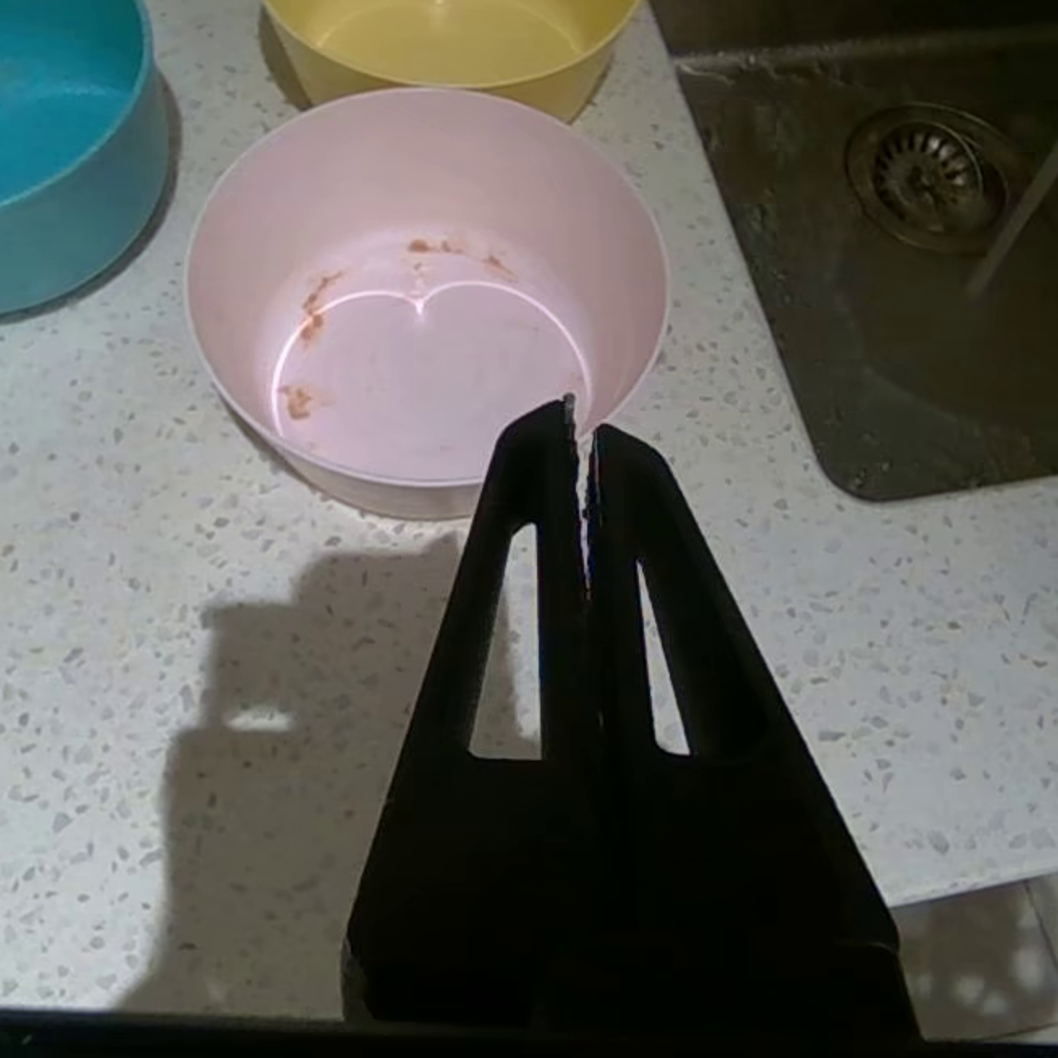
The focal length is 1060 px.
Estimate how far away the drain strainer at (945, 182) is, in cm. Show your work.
Physical size ~ 10.4 cm
Edges: (854, 131), (1002, 215)
Size in the image = sqrt((1002 - 854)**2 + (215 - 131)**2) = 170 px
Depth = focal length * physical size / size in the image = 1060 * 10.4 / 170 = 64.8 cm
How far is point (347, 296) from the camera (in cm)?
31.1
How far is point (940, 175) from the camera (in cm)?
65.5
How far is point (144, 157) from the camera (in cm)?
28.2
